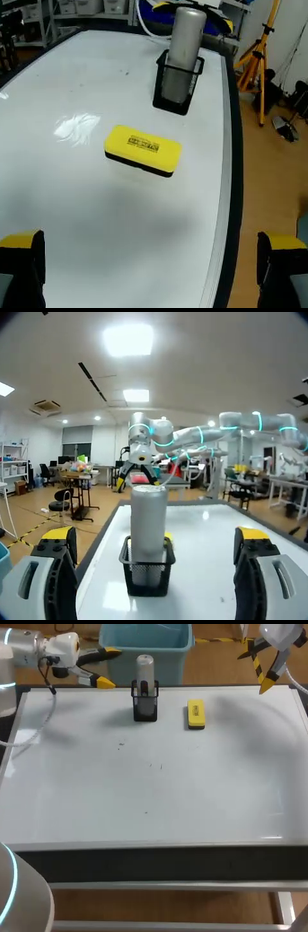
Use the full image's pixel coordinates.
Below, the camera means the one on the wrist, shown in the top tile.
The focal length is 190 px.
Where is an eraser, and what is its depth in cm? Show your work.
Pixel: (141, 150)
Opposite edges: (106, 139), (178, 161)
Size in the image = sqrt((178 - 106)**2 + (161 - 139)**2) = 75 px
True size ~ 11.1 cm
Depth = focal length * true size / size in the image = 190 * 11.1 / 75 = 28.1 cm
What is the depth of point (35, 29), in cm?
201.6
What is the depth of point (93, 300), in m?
0.163
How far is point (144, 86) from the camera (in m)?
0.413
